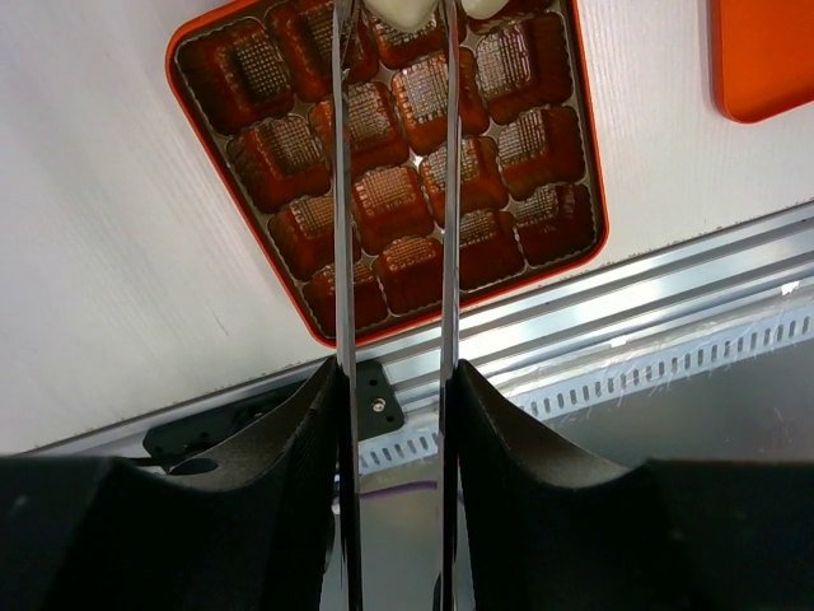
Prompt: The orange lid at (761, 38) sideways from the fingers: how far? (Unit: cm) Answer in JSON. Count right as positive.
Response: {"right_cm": 21.0}

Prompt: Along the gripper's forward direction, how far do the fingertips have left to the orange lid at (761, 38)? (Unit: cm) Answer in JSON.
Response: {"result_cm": 22.1}

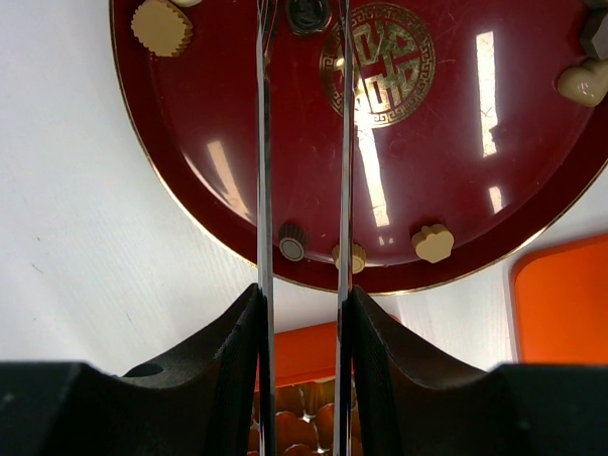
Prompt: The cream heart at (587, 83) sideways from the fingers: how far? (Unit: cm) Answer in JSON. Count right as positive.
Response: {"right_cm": 16.5}

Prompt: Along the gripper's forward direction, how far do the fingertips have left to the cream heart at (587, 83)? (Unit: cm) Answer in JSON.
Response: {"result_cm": 13.6}

